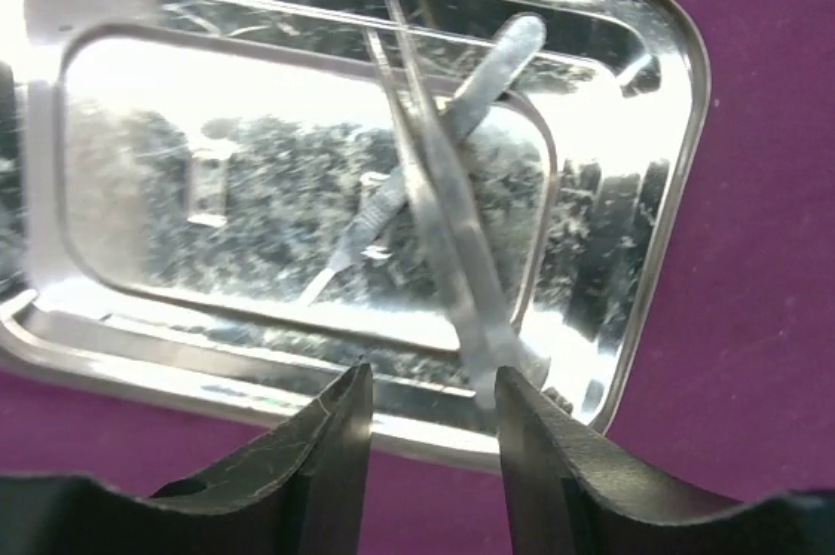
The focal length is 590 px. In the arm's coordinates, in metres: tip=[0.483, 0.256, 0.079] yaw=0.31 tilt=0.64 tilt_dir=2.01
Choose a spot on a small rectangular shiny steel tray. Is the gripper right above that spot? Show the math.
Small rectangular shiny steel tray: pixel (174, 131)
Spot straight below the gripper: (451, 320)
Error right in the picture ≈ -0.093 m
Error up in the picture ≈ 0.066 m
Picture right, in the arm's axes = (cos(yaw), sin(yaw)) = (cos(0.31), sin(0.31)) = (0.952, 0.305)
Picture up, in the arm's axes = (-sin(yaw), cos(yaw)) = (-0.305, 0.952)
Move = error right × picture right + error up × picture up = -0.093 × (0.952, 0.305) + 0.066 × (-0.305, 0.952) = (-0.109, 0.034) m
Goal = tip + move = (0.483, 0.256) + (-0.109, 0.034) = (0.374, 0.290) m
Distance to move = √((-0.109)² + 0.034²) = 0.114 m
Lined up (within 0.02 m)? 0.114 ≥ 0.02, so no
